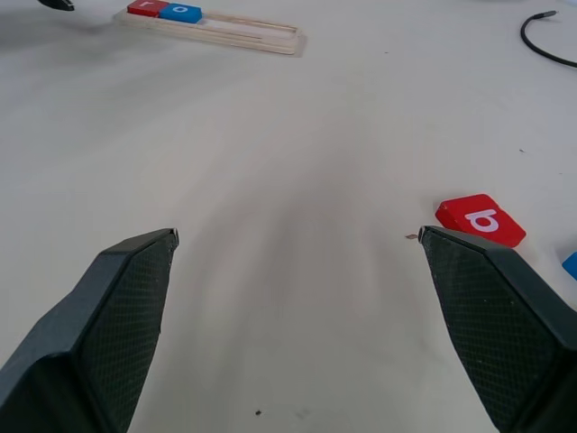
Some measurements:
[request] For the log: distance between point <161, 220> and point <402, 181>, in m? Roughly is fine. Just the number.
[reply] 0.13
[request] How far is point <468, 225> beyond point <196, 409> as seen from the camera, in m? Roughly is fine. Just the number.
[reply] 0.06
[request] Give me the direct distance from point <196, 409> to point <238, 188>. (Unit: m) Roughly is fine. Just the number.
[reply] 0.11
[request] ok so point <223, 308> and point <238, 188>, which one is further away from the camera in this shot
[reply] point <238, 188>
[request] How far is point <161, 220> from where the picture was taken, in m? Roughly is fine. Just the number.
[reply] 0.17
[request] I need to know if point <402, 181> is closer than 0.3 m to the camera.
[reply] yep
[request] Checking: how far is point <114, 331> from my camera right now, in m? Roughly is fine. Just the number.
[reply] 0.07
